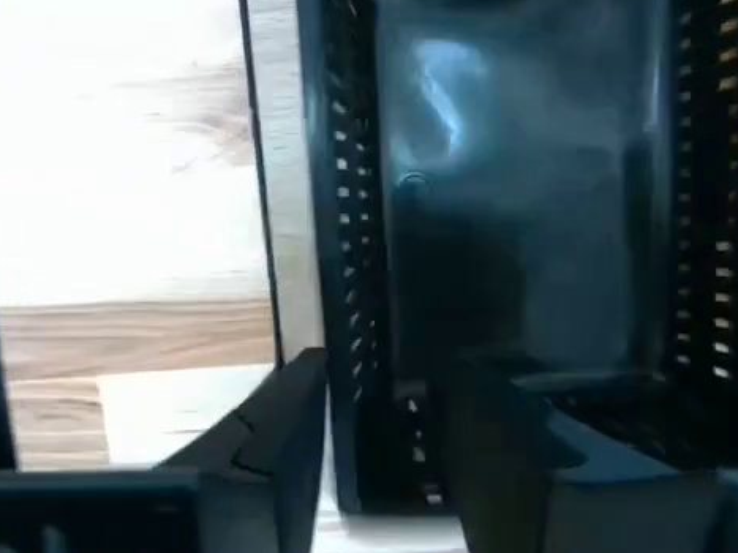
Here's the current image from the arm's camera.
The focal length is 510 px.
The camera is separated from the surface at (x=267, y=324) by 23 cm.
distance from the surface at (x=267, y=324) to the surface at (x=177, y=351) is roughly 4 cm
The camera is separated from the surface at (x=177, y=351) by 23 cm.
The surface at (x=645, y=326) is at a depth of 23 cm.
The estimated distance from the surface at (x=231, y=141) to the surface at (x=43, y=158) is 9 cm.
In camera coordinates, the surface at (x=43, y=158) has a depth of 22 cm.
